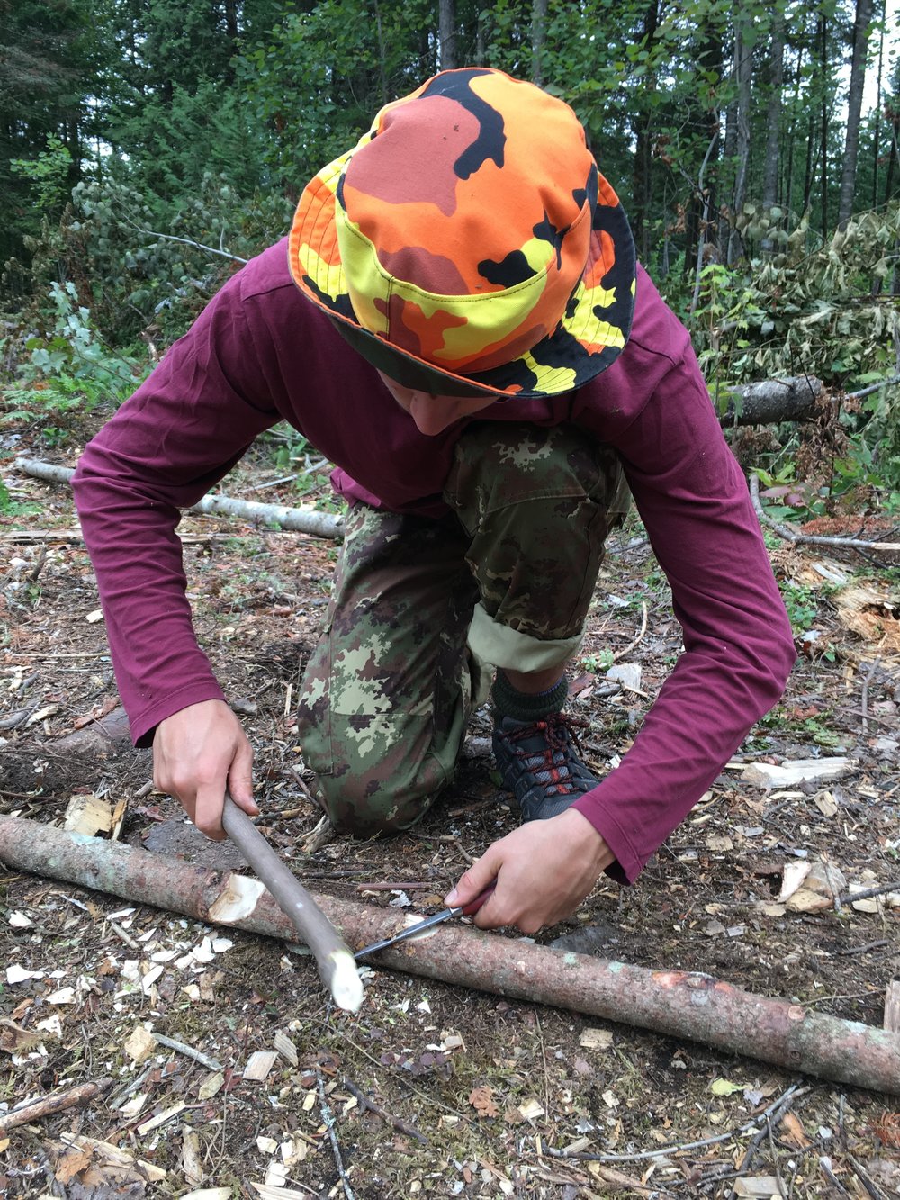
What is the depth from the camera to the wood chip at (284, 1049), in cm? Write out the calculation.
Edges: (274, 1033), (299, 1062)
Physical size parallel to the image plane ≈ 6.5 cm
Size in pixels = √((299 - 274)² + (1062 - 1033)²) = 38 px
Focal length ≈ 820 px
Distance from the camera = focal length · physical size / size in pixels = 820 · 6.5 / 38 = 140.3 cm
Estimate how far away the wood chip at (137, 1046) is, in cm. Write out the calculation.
Edges: (150, 1032), (128, 1057)
Physical size parallel to the image plane ≈ 5.8 cm
Size in pixels = √((150 - 128)² + (1057 - 1032)²) = 33 px
Distance from the camera = focal length · physical size / size in pixels = 820 · 5.8 / 33 = 144.1 cm
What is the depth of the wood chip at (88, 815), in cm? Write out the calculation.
Edges: (64, 816), (112, 815)
Physical size parallel to the image plane ≈ 11.3 cm
Size in pixels = √((112 - 64)² + (816 - 815)²) = 48 px
Distance from the camera = focal length · physical size / size in pixels = 820 · 11.3 / 48 = 193.0 cm
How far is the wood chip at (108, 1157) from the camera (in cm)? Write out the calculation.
Edges: (60, 1135), (156, 1181)
Physical size parallel to the image plane ≈ 16.2 cm
Size in pixels = √((156 - 60)² + (1181 - 1135)²) = 106 px
Distance from the camera = focal length · physical size / size in pixels = 820 · 16.2 / 106 = 125.3 cm
